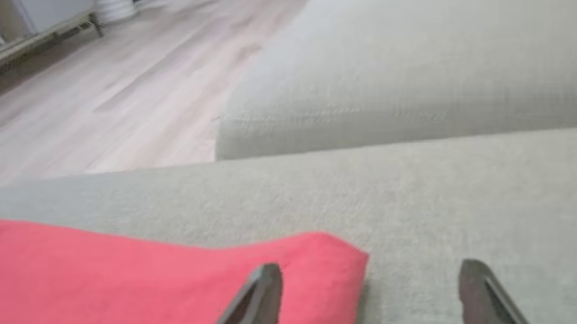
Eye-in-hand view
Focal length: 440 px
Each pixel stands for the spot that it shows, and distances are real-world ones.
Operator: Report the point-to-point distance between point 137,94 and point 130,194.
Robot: 159.6 centimeters
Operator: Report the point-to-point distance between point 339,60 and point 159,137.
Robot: 99.7 centimeters
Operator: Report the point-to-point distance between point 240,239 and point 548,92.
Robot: 33.3 centimeters
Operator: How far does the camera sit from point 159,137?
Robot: 142.5 centimeters
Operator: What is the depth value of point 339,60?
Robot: 53.0 centimeters
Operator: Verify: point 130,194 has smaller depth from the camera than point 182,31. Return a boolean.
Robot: true
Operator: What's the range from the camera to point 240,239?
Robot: 23.9 centimeters
